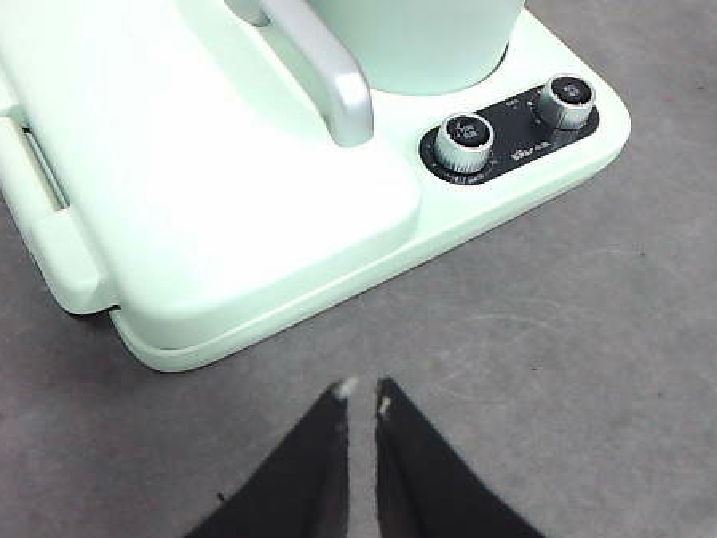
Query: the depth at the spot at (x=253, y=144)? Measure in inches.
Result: 15.0 in.
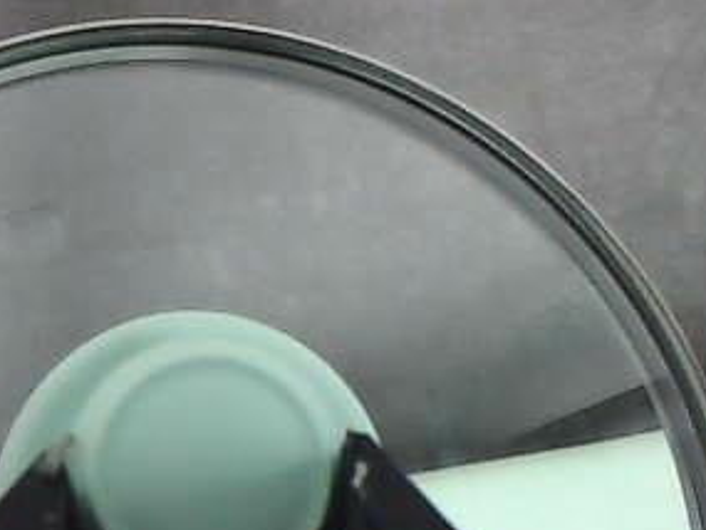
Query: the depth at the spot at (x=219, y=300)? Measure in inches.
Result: 15.2 in.
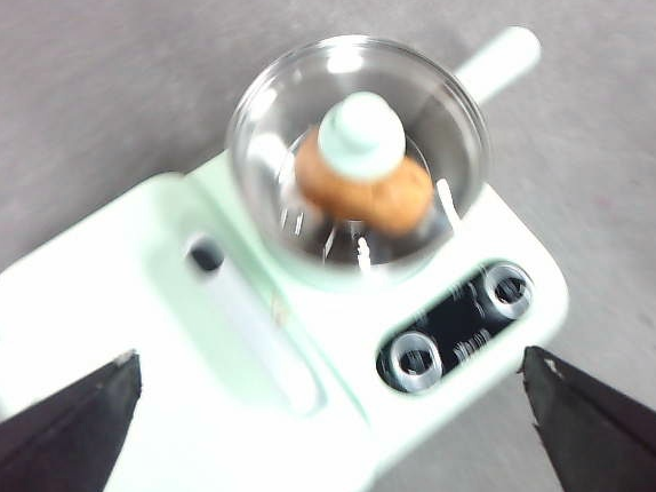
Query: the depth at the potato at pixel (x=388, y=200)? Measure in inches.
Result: 12.5 in.
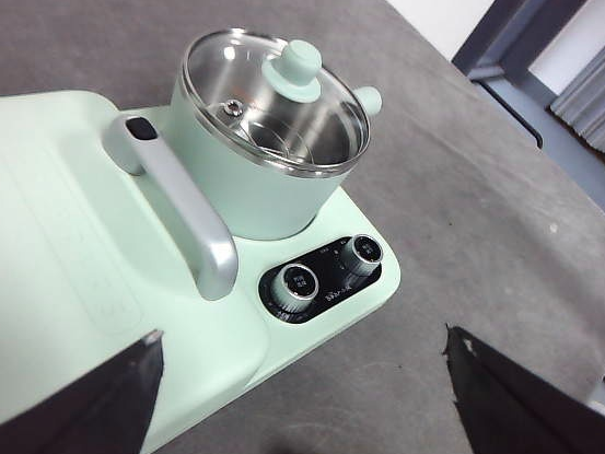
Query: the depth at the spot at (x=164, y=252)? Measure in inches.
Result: 12.7 in.
